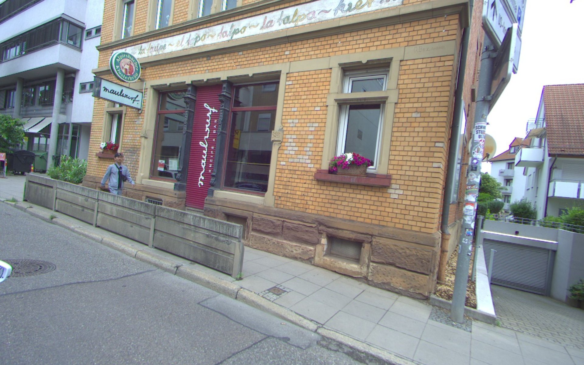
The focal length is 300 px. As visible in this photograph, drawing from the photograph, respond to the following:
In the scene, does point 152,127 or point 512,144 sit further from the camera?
point 512,144

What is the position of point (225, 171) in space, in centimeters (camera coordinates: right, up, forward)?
(-168, 46, 742)

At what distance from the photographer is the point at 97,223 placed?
22.0 feet

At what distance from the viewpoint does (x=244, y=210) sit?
262 inches

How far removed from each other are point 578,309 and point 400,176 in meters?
10.7

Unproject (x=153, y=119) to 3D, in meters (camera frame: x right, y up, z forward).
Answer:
(-4.15, 2.01, 8.89)

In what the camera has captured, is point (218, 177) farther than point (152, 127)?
No

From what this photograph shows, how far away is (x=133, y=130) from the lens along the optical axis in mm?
9182

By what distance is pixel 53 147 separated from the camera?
20.4 meters

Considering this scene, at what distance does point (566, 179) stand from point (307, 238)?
24650mm

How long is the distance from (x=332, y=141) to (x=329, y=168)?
0.50 metres

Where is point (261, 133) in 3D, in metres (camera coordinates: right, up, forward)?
(-1.34, 2.32, 12.61)

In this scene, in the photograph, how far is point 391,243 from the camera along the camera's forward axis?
194 inches

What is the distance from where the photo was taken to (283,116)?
6.30 meters

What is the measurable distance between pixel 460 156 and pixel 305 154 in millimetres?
3125

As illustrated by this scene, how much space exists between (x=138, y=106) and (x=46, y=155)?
55.8 feet

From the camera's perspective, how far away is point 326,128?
574 centimetres

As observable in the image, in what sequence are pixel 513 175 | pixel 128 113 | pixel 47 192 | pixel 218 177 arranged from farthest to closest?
pixel 513 175, pixel 128 113, pixel 47 192, pixel 218 177

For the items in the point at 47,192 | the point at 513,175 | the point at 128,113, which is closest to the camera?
the point at 47,192

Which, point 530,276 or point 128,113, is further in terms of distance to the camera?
point 530,276

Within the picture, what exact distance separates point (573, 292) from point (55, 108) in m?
29.8

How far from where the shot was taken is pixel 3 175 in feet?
53.4

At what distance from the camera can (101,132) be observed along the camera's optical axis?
33.2ft
